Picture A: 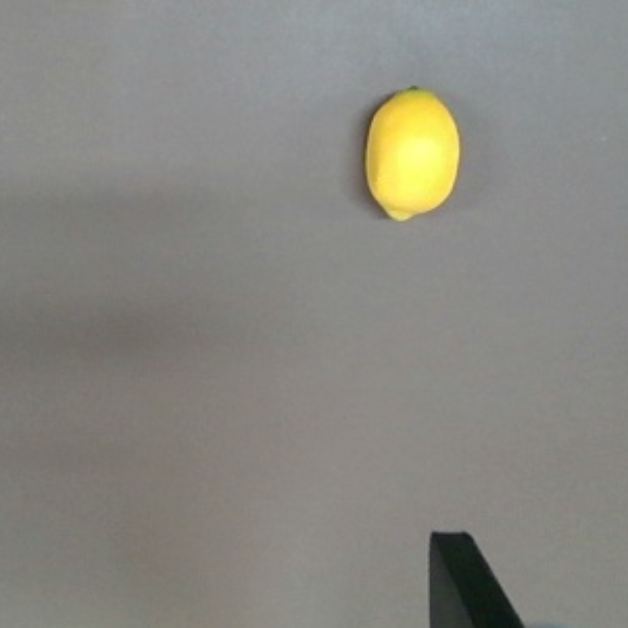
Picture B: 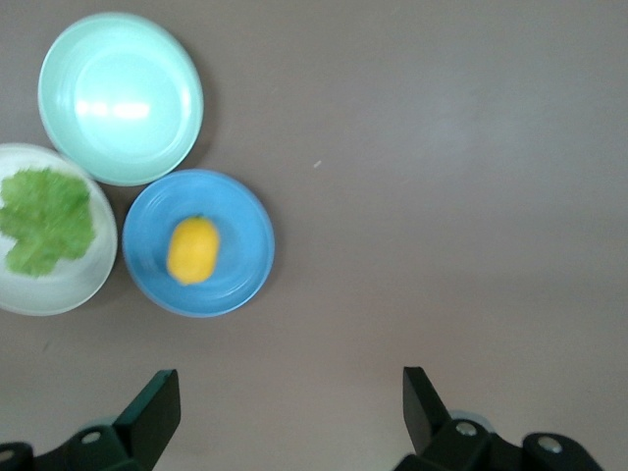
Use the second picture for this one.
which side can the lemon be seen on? Left.
